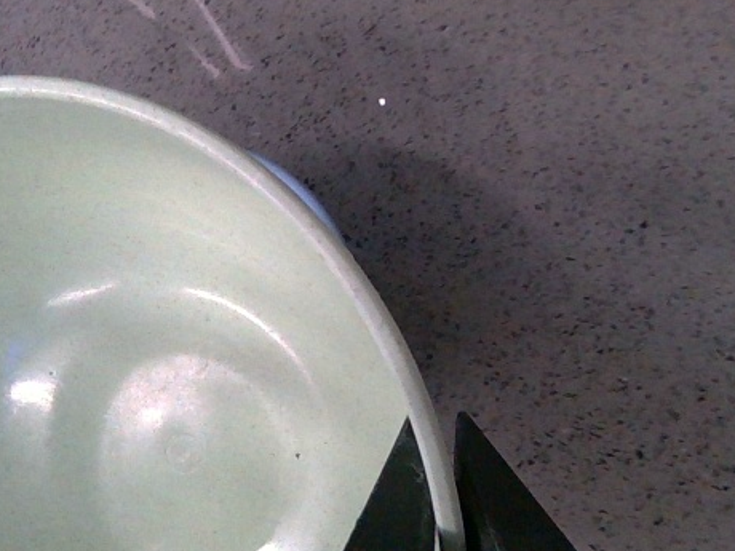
Between the point at (556, 331) and the point at (387, 467), what's the distance? [millimeters] Answer in JSON.
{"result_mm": 153}

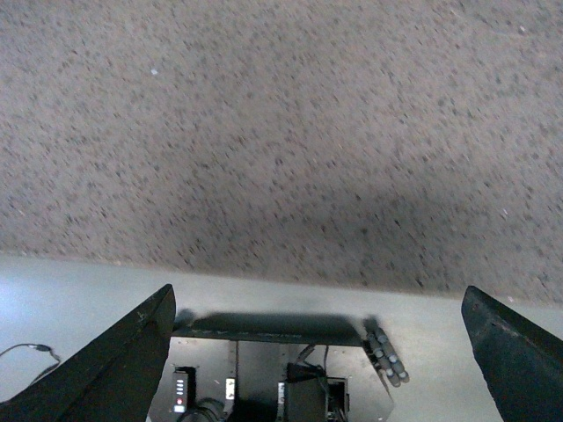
Between the point at (426, 67) and the point at (154, 149), what's the distance? [millimeters] Answer in JSON.
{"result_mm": 159}

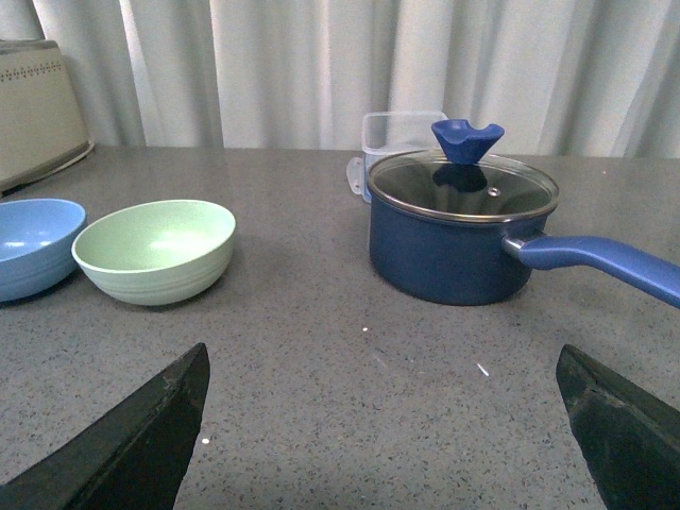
Between the point at (491, 438) and the point at (470, 22), what's the distance? [millimeters] Answer in JSON.
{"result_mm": 641}

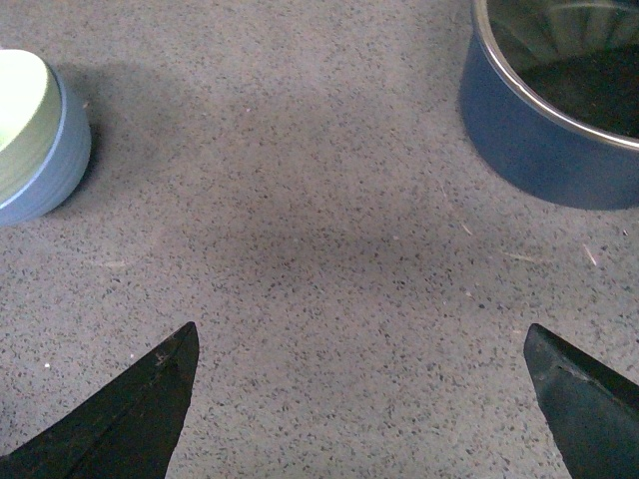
Between the point at (116, 402) and the point at (451, 356), what's the distance? [millimeters] Answer in JSON.
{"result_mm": 205}

